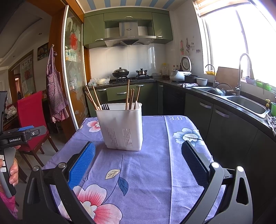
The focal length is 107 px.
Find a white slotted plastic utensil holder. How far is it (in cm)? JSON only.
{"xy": [123, 127], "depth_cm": 32.3}
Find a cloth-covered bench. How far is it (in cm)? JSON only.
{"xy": [152, 172], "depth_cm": 26.8}
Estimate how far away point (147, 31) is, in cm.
187.7
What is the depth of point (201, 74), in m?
1.338
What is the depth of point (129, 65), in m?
2.156
